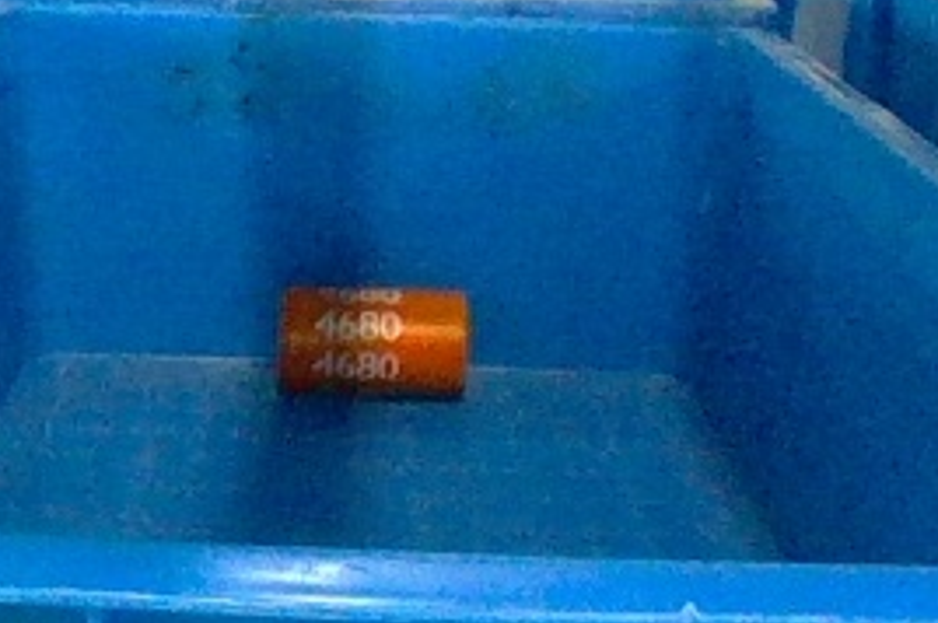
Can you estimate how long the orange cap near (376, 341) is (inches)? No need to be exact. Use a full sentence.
The longest measurement of the orange cap near (376, 341) is around 3 in.
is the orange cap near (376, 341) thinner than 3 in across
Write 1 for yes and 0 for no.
1
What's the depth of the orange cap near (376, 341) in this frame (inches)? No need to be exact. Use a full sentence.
The range from the camera to the orange cap near (376, 341) is 23 in.
